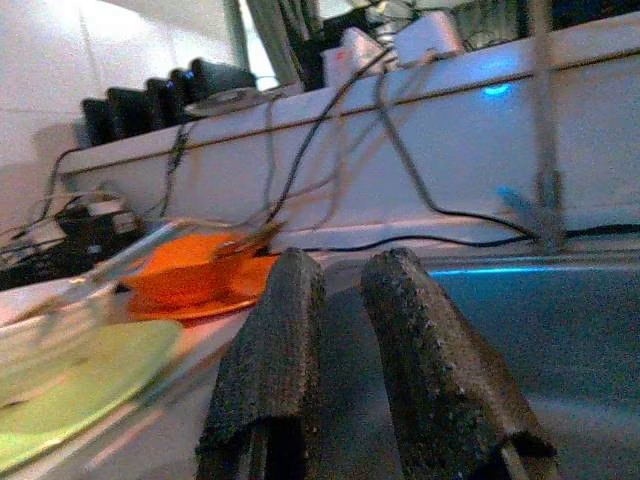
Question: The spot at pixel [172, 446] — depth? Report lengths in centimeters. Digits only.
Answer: 22.2

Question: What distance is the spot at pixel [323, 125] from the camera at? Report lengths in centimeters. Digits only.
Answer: 57.6

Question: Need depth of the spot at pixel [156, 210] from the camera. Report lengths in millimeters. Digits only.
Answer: 773

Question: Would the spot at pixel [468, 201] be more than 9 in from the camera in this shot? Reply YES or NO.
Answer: YES.

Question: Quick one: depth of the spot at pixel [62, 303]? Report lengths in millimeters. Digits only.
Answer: 274

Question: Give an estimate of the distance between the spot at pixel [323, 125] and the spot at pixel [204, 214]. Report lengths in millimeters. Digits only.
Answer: 282

